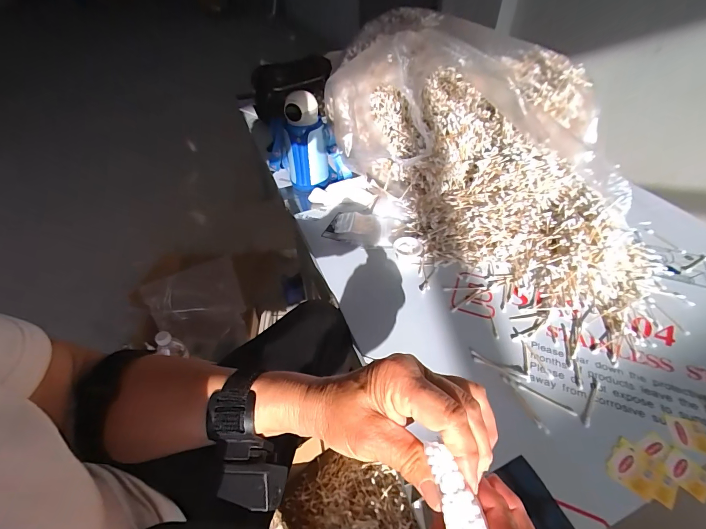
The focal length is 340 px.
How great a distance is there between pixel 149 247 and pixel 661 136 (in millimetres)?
1886

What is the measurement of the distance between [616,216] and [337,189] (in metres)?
0.538

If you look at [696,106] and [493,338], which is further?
[696,106]

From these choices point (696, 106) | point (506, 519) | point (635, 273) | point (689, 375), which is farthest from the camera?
point (696, 106)

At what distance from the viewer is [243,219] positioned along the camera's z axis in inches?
58.21

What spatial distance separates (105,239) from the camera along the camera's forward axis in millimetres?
1348

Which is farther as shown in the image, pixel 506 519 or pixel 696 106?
pixel 696 106

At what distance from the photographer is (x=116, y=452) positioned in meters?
0.252

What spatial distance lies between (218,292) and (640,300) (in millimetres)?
1036

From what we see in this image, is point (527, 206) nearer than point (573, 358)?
No

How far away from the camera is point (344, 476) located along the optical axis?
0.758 metres

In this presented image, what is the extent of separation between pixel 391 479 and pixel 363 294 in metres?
0.440

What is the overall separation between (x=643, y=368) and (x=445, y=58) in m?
0.633

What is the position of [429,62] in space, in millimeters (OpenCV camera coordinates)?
(154, -408, 684)

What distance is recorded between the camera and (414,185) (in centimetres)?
76.6

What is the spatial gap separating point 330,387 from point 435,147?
61.1 cm

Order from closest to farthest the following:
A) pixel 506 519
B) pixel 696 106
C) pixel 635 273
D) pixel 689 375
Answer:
pixel 506 519, pixel 689 375, pixel 635 273, pixel 696 106

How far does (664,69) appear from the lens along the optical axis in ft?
3.744

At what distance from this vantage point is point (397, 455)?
0.205 m

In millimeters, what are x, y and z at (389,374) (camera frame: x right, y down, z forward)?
(23, 69, 212)

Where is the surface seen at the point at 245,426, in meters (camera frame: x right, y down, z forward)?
(-0.078, 0.117, 0.245)

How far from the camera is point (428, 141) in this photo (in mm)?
711

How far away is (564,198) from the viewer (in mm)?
640
